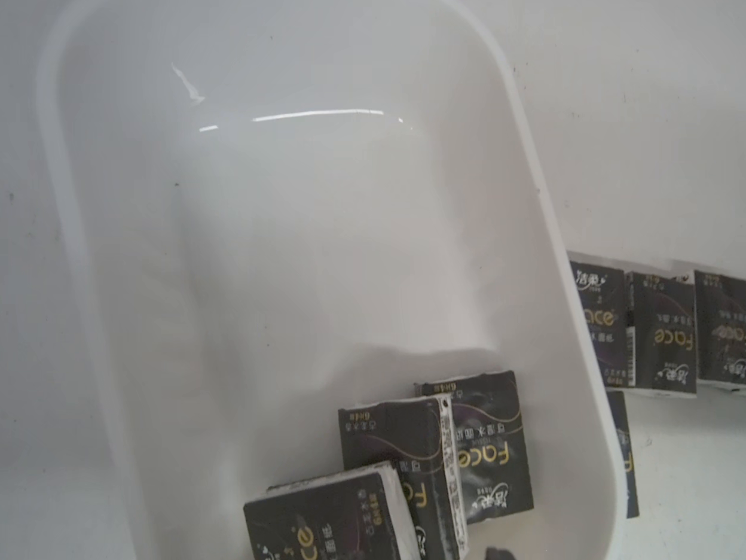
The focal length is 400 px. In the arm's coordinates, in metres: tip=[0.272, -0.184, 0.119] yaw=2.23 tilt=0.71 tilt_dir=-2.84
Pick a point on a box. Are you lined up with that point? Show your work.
Box: at (321, 519)
Going straight down, the gripper lands at: (344, 493)
Gap right in the picture ~ -0.007 m
Gap up in the picture ~ -0.009 m
Picture right, in the arm's axes = (cos(yaw), sin(yaw)) = (cos(2.23), sin(2.23)) = (-0.612, 0.790)
Picture up, in the arm's axes = (-sin(yaw), cos(yaw)) = (-0.790, -0.612)
Move = gap right * picture right + gap up * picture up = -0.007 * (-0.612, 0.790) + (-0.009) * (-0.790, -0.612) = (0.011, 0.000) m
Target = tip + move = (0.272, -0.184) + (0.011, 0.000) = (0.283, -0.184) m
Distance to move = sqrt(0.011**2 + 0.000**2) = 0.011 m
Lined up (within 0.02 m)? 0.011 < 0.02, so yes
